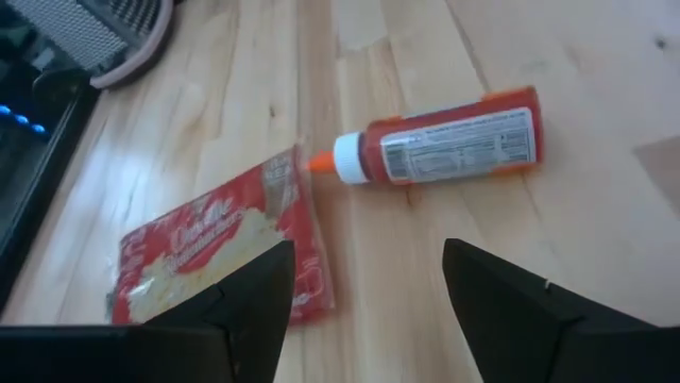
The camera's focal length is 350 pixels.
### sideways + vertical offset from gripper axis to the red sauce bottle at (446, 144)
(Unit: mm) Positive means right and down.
(+36, -24)

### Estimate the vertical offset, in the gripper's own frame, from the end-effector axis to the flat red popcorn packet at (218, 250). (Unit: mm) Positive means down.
+46

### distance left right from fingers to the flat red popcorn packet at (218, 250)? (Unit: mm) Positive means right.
-84

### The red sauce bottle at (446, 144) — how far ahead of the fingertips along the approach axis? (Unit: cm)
5.5

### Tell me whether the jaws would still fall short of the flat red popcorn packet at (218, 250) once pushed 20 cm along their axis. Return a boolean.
false

